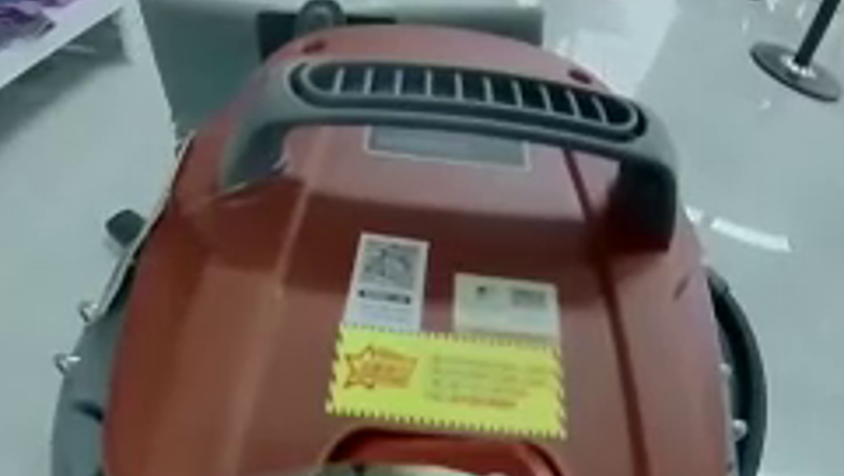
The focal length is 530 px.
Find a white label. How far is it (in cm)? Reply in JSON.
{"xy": [393, 278], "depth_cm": 14.6}
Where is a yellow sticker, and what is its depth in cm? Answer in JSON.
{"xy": [450, 383], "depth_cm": 12.9}
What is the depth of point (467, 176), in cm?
16.1
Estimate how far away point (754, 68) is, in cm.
119.1
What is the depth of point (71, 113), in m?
0.879
